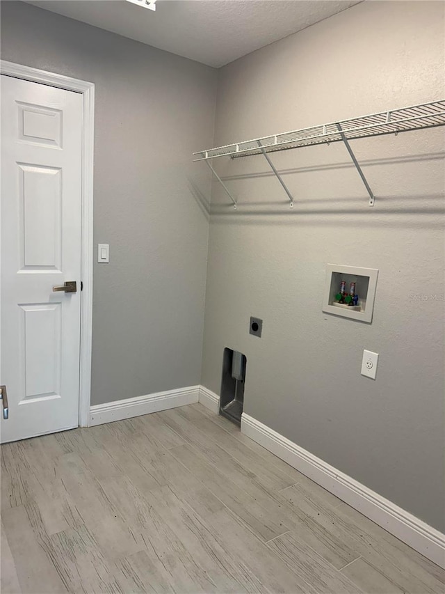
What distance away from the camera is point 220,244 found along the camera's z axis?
2832 mm

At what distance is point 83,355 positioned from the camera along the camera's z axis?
2.54 meters

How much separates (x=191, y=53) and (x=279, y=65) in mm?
601

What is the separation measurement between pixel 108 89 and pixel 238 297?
4.85ft

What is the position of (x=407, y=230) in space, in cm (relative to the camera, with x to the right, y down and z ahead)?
(79, -29, 175)

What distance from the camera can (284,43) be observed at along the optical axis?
227cm

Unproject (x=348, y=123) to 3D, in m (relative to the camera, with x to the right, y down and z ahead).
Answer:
(0.59, -0.81, 1.90)

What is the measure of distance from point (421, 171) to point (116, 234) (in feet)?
5.64

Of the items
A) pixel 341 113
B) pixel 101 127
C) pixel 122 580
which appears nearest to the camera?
pixel 122 580

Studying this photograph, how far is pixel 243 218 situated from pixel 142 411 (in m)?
1.49

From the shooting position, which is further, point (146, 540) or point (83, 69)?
point (83, 69)

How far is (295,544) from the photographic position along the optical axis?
5.69ft

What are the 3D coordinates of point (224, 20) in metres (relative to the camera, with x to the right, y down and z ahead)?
(0.01, -1.43, 2.10)

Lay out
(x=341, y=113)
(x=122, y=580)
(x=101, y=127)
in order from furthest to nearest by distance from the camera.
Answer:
(x=101, y=127)
(x=341, y=113)
(x=122, y=580)

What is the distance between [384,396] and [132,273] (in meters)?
1.66

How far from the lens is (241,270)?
105 inches

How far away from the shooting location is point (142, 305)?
2.72 meters

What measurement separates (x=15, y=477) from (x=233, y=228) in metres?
1.89

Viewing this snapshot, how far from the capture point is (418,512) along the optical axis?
5.73 ft

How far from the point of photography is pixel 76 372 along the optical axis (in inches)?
100

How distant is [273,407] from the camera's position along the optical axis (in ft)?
8.09

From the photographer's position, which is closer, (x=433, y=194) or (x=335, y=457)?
(x=433, y=194)

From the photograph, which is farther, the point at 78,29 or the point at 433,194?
the point at 78,29
